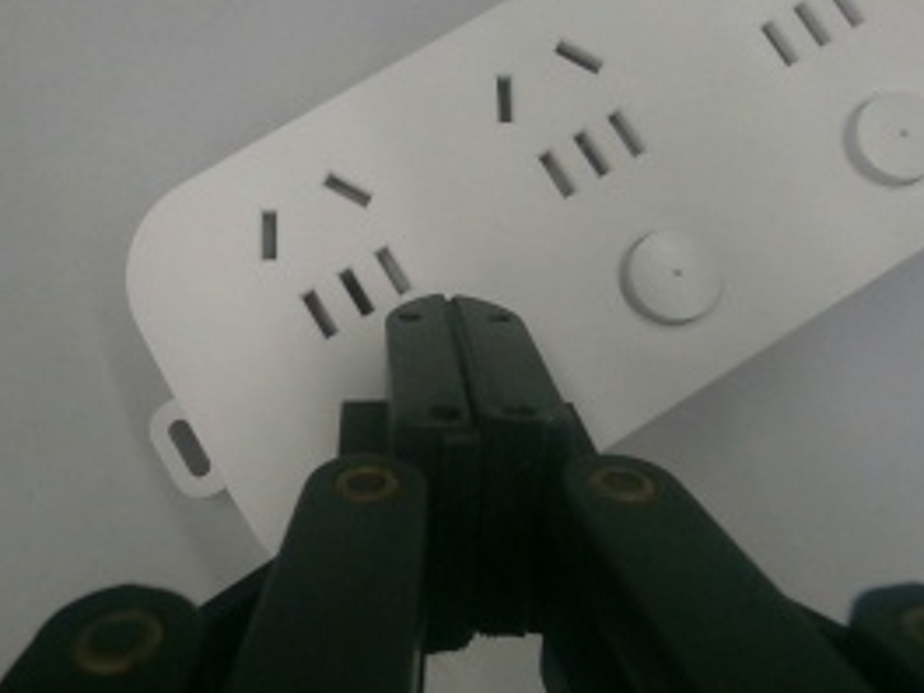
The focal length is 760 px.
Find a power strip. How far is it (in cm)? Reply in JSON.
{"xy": [743, 110], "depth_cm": 11.8}
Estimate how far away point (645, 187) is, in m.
0.12
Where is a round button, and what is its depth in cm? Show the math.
Pixel: (670, 274)
Endpoints: (637, 245), (706, 314)
Apparent size = √((706 - 637)² + (314 - 245)²) = 98 px
Actual size ≈ 1.4 cm
Depth = focal length × actual size / apparent size = 760 × 1.4 / 98 = 10.9 cm
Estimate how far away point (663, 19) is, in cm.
12.1
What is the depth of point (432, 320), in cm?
9.3
